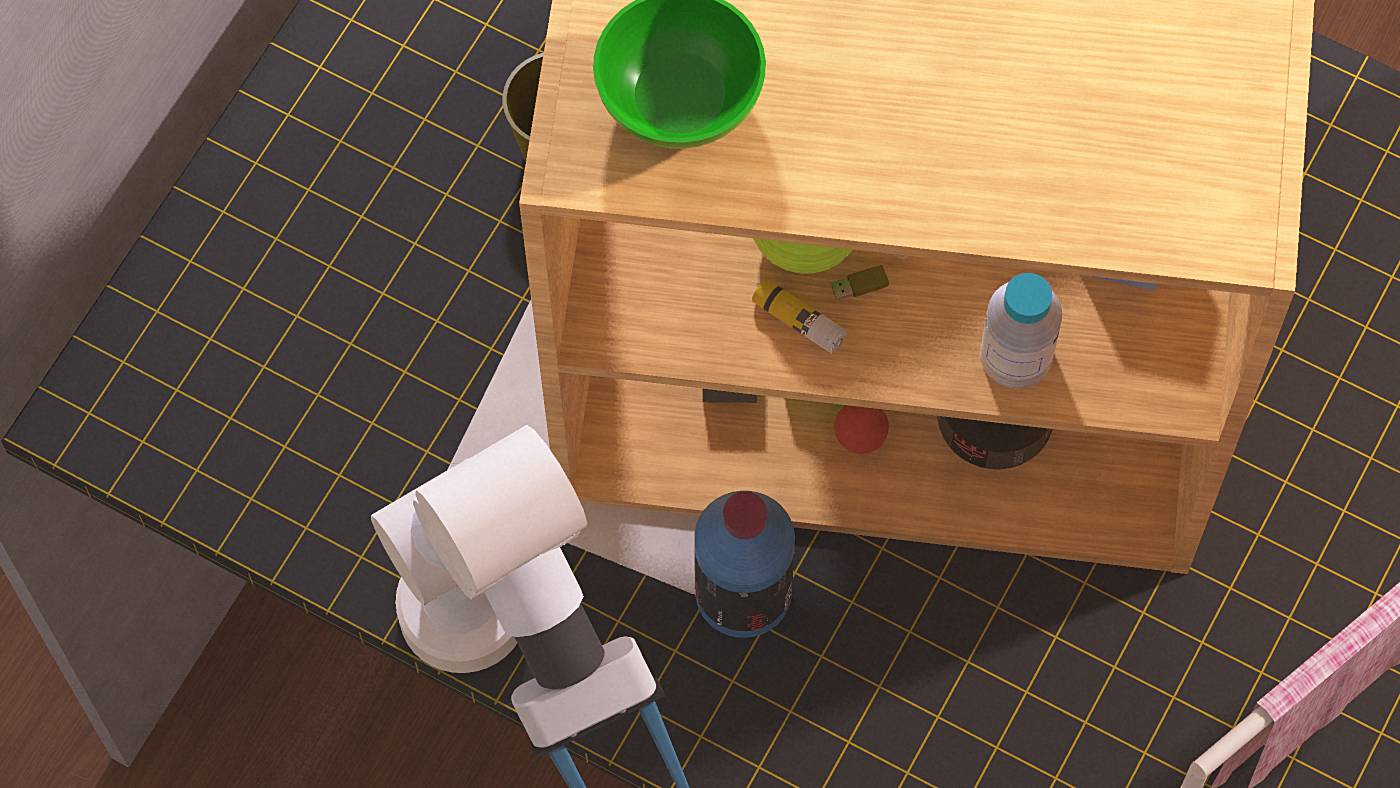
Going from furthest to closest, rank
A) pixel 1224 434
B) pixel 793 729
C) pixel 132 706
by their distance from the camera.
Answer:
pixel 132 706 → pixel 793 729 → pixel 1224 434

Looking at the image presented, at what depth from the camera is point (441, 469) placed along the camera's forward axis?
2.520 meters

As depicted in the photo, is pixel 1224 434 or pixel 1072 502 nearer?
pixel 1224 434

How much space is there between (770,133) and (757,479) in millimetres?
490

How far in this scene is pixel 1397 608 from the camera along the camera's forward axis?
2.093 meters

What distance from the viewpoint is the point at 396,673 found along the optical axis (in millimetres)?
3425

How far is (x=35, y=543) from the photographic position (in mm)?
2860

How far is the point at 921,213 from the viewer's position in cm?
204.2

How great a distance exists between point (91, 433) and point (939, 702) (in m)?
0.655

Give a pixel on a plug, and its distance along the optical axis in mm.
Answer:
(860, 283), 2283 mm

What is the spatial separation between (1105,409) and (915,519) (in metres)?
0.269

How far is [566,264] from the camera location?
88.68 inches

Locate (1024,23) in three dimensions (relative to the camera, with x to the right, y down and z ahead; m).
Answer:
(0.198, -0.226, 2.091)

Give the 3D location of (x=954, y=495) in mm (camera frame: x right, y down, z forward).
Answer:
(185, 74, 2495)

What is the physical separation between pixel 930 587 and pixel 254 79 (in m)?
0.659

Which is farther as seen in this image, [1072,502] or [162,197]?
[162,197]

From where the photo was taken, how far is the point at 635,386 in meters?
2.529

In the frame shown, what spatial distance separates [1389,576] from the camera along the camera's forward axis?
2484 mm
